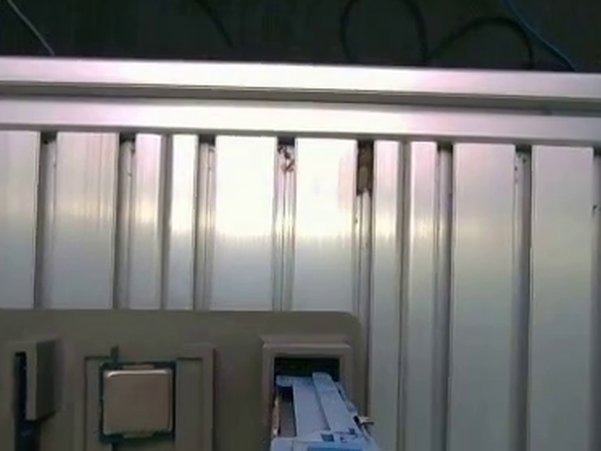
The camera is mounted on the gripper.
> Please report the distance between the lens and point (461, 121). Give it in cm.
Approximately 33.2cm.
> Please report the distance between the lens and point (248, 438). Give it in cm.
Approximately 30.0cm.
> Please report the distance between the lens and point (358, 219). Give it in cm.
Approximately 32.9cm.
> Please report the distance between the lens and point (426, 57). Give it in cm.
Approximately 120.8cm.
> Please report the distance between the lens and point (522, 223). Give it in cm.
Approximately 33.0cm.
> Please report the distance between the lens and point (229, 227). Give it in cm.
Approximately 32.2cm.
